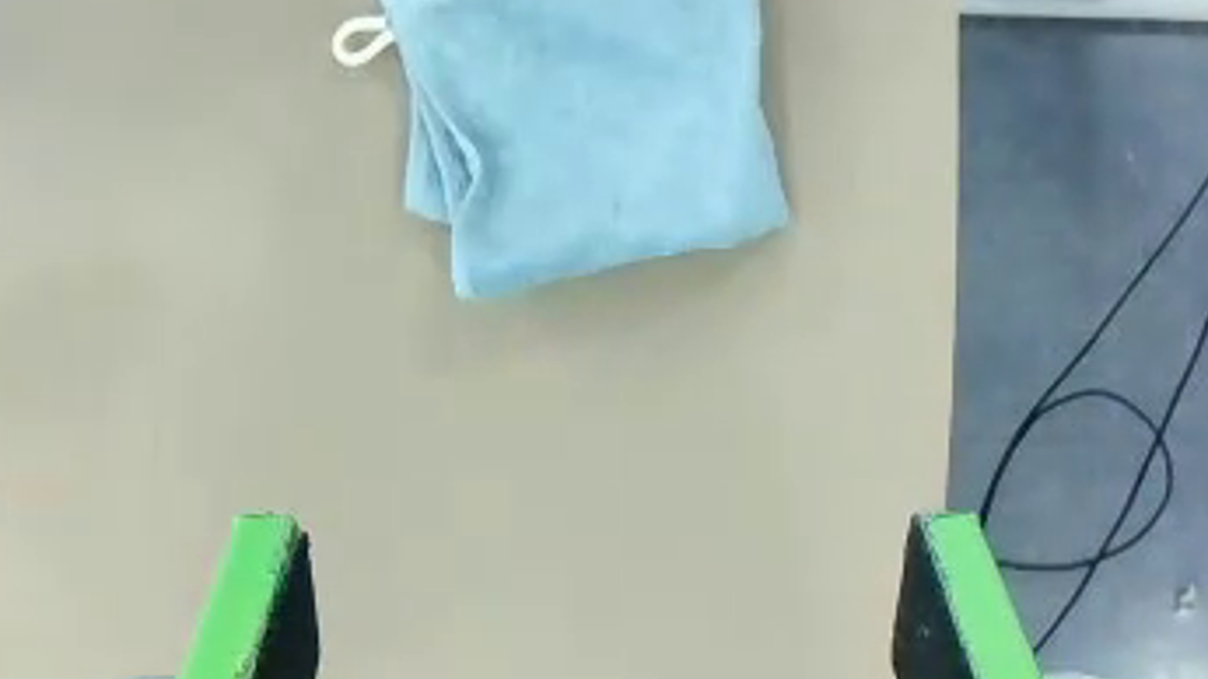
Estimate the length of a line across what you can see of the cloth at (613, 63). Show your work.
Physical size ≈ 16.3 cm
Edges: (410, 91), (757, 44)
Size in the image = √((757 - 410)² + (91 - 44)²) = 350 px
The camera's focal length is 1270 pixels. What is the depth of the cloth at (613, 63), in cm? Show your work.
Distance = focal length × physical size / size in the image = 1270 × 16.3 / 350 = 59.1 cm
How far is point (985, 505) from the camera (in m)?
1.36
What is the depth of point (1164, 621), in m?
1.30
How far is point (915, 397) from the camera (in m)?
0.55
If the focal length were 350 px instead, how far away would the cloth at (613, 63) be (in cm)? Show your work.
Distance = focal length × physical size / size in the image = 350 × 16.3 / 350 = 16.3 cm
